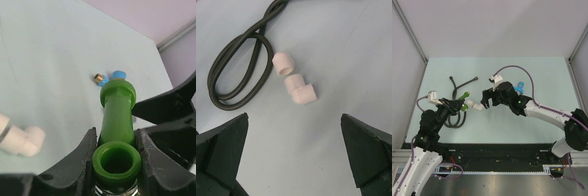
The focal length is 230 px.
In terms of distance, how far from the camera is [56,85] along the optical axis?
1.585ft

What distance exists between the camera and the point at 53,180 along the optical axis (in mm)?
74

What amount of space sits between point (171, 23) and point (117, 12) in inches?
10.26

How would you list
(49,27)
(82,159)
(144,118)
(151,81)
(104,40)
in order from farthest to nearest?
(151,81)
(104,40)
(49,27)
(144,118)
(82,159)

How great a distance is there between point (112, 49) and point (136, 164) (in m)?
0.637

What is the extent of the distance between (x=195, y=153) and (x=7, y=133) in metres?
0.254

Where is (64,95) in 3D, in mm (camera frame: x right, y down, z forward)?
(-69, -6, 484)

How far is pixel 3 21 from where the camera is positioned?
1.546 feet

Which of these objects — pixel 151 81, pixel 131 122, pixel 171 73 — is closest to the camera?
pixel 131 122

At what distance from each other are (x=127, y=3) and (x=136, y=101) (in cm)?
35.1

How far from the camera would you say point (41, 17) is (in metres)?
0.554

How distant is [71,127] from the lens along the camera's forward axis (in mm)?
456

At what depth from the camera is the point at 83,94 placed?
0.526m

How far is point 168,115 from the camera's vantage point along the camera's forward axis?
0.327 metres

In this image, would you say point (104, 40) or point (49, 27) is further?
point (104, 40)

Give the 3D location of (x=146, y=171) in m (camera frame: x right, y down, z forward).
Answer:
(0.020, 0.030, 0.090)

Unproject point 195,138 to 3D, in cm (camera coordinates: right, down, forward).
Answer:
(9.8, 4.1, 21.9)

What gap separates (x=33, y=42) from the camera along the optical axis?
0.500 metres

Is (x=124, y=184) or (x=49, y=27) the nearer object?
(x=124, y=184)

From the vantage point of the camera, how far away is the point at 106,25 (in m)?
0.762

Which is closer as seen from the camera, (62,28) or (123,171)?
(123,171)

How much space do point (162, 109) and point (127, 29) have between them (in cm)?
60.1

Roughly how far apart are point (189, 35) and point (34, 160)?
0.855m
